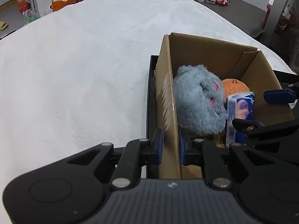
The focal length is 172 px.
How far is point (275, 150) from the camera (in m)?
0.109
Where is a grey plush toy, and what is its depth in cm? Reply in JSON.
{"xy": [197, 103], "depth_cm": 18.9}
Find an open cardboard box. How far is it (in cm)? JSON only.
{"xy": [208, 46], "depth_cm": 23.7}
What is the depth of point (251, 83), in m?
0.260
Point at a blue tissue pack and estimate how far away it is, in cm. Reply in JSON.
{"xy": [240, 108], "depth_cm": 21.6}
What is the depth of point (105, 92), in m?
0.269
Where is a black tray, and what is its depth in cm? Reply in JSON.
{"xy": [151, 99], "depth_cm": 24.2}
